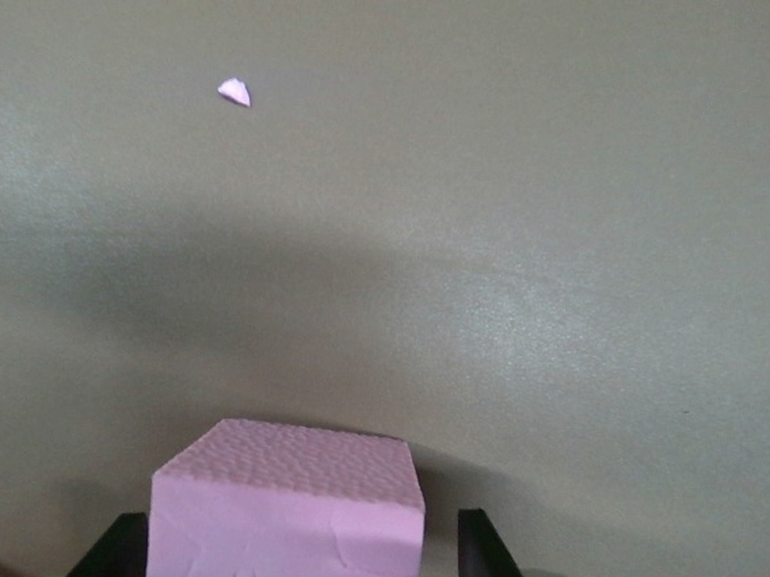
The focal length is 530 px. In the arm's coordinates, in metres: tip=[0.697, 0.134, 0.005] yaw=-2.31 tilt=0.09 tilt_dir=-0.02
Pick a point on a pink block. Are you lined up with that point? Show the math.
Pink block: pixel (289, 542)
Going straight down, the gripper lands at: (305, 517)
Gap right in the image ≈ 0.004 m
Gap up in the image ≈ 0.018 m (measured in the arm's xy plane; from this camera angle, the point appears below the landing spot)
Image right, in the arm's axes = (cos(yaw), sin(yaw)) = (cos(-2.31), sin(-2.31)) = (-0.674, -0.739)
Image up, in the arm's axes = (-sin(yaw), cos(yaw)) = (0.739, -0.674)
Move = gap right × image right + gap up × image up = 0.004 × (-0.674, -0.739) + 0.018 × (0.739, -0.674) = (0.011, -0.015) m
Target = tip + move = (0.697, 0.134) + (0.011, -0.015) = (0.708, 0.119) m
Length of the move = √(0.011² + (-0.015)²) = 0.019 m
Lined up (within 0.02 m)? 0.019 < 0.02, so yes
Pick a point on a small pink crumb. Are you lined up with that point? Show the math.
Small pink crumb: pixel (235, 91)
Going straight down, the gripper lands at: (305, 517)
Gap right in the image ≈ -0.021 m
Gap up in the image ≈ 0.135 m
Image right, in the arm's axes = (cos(yaw), sin(yaw)) = (cos(-2.31), sin(-2.31)) = (-0.674, -0.739)
Image up, in the arm's axes = (-sin(yaw), cos(yaw)) = (0.739, -0.674)
Move = gap right × image right + gap up × image up = -0.021 × (-0.674, -0.739) + 0.135 × (0.739, -0.674) = (0.114, -0.075) m
Target = tip + move = (0.697, 0.134) + (0.114, -0.075) = (0.811, 0.059) m
Length of the move = √(0.114² + (-0.075)²) = 0.136 m
Lined up (within 0.02 m)? 0.136 ≥ 0.02, so no
